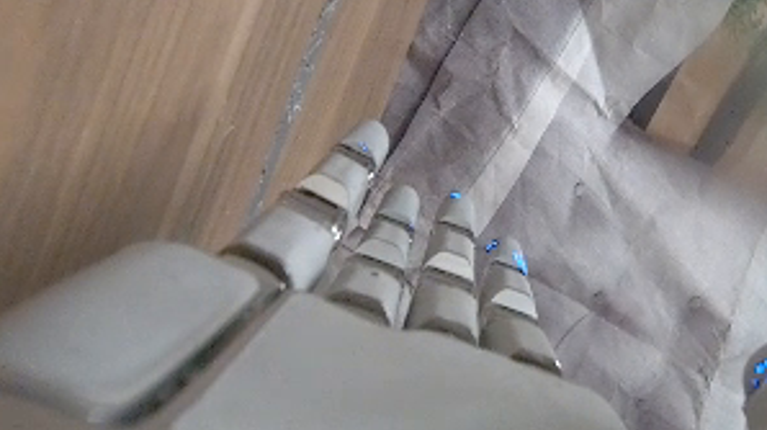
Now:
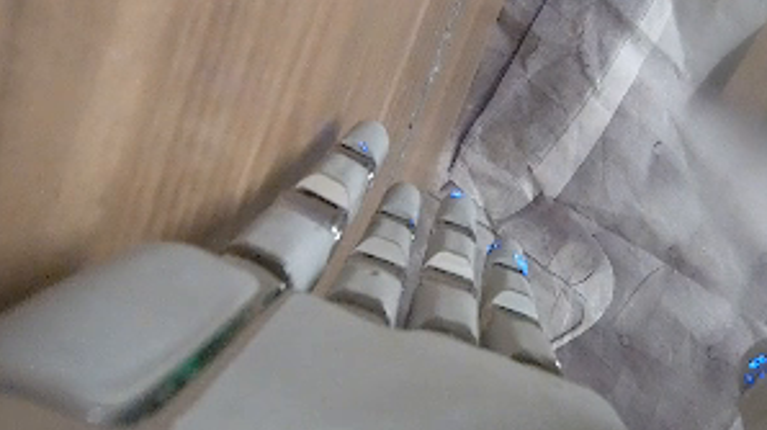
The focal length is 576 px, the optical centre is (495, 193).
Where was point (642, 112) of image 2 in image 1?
[561, 151]
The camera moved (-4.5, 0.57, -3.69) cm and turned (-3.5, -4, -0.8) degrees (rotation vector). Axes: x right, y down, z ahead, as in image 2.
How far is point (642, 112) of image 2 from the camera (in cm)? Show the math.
Match in image 1: (561, 151)
Lens distortion: small
Without the rotation = (561, 151) rotated by (3.5, 4, 0.8) degrees = (604, 116)
Parallax in x = 604 − 642 = -38 px
Pixels from centre = 604 − 495 = 109 px
Depth = (focal length × move right − pixels from centre × move ahead) ÷ parallax = (576 × (-4.5) − 109 × (-3.69)) ÷ (-38) = (-2592 − (-402.21)) ÷ (-38) = -2189.79 ÷ (-38) = 57.6 cm
